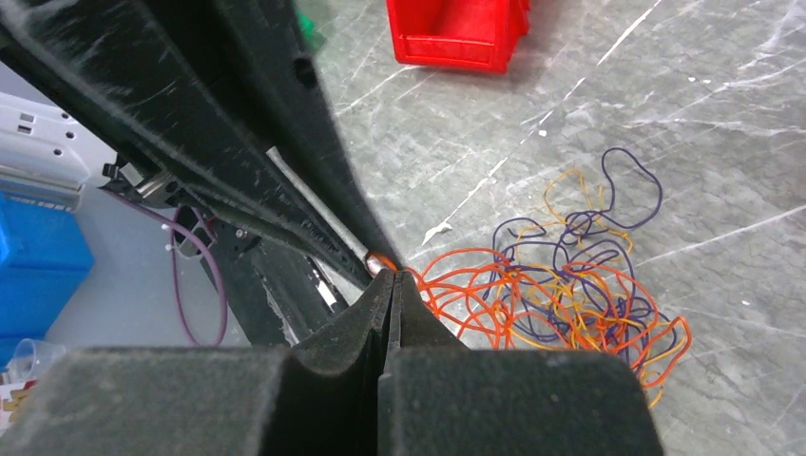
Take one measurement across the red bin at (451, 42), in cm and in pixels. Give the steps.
Physical span ≈ 12.3 cm
Edge pixels: (393, 36), (520, 36)
Span in the image = 520 − 393 = 127 px
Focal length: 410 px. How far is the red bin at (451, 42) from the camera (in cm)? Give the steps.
Depth = focal length × physical span / span in the image = 410 × 12.3 / 127 = 39.7 cm
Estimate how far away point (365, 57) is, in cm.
48.4
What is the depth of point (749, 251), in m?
0.296
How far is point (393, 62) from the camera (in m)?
0.465
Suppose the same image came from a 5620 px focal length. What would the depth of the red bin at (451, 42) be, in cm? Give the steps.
Depth = focal length × physical span / span in the image = 5620 × 12.3 / 127 = 544.3 cm
